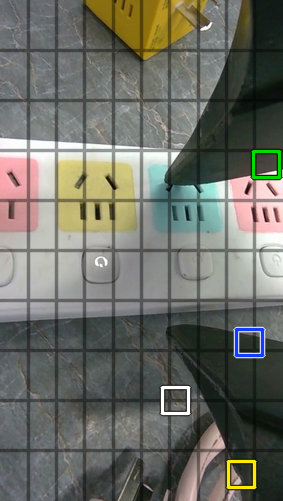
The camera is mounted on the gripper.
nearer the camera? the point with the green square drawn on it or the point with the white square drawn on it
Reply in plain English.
Between the point with the green square drawn on it and the point with the white square drawn on it, the one that comes first in depth is the point with the green square drawn on it.
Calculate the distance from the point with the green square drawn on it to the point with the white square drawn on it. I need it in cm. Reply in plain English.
The point with the green square drawn on it and the point with the white square drawn on it sit about 11.2 centimeters from each other.
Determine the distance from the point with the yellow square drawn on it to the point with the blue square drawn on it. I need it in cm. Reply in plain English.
The direct distance between the point with the yellow square drawn on it and the point with the blue square drawn on it works out to 5.6 centimeters.
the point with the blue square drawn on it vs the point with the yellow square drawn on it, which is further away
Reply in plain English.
From the camera's viewpoint, the farther of the point with the blue square drawn on it and the point with the yellow square drawn on it is the point with the blue square drawn on it.
